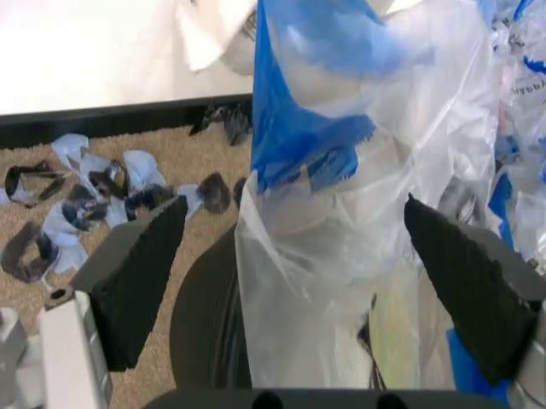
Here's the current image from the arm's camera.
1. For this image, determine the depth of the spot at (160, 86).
446 millimeters.
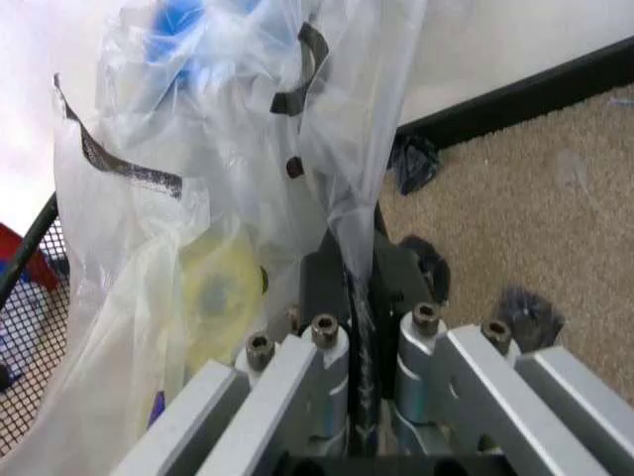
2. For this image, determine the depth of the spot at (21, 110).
499 millimeters.
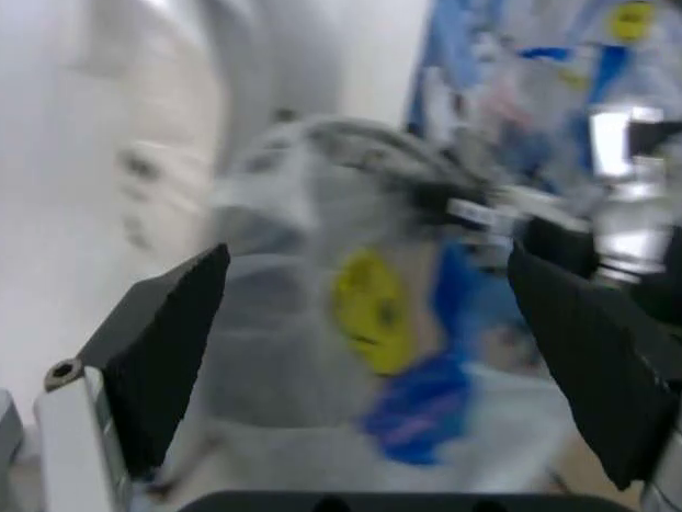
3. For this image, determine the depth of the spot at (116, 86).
324 millimeters.
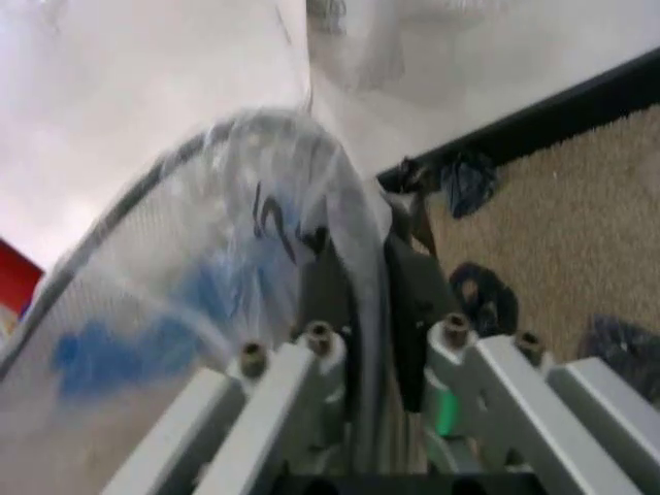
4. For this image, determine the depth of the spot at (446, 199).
436 millimeters.
